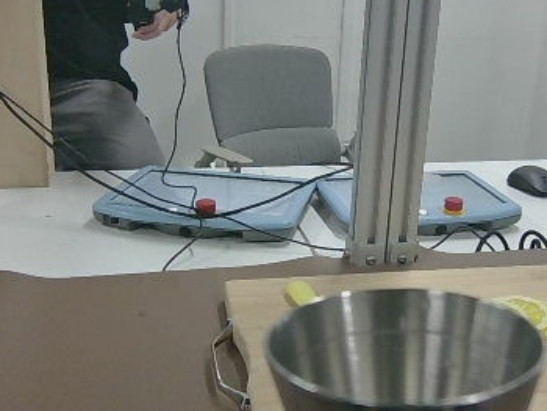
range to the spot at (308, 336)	14.0 centimeters.
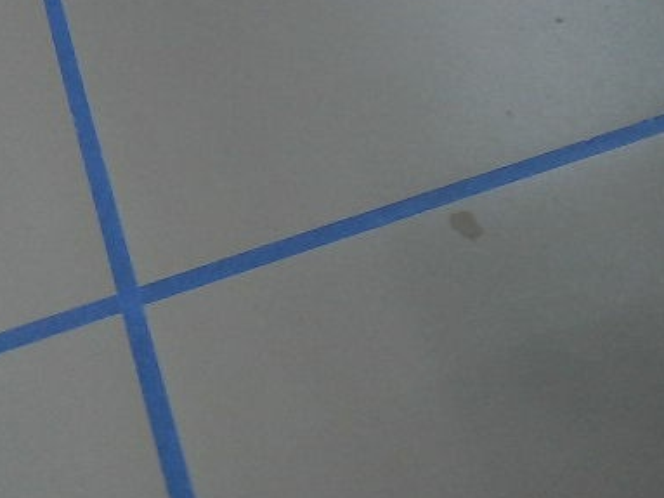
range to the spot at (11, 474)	33.3 centimeters.
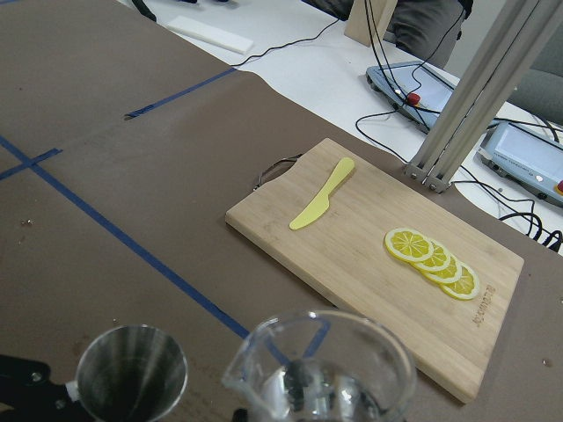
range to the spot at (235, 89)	70.9 centimeters.
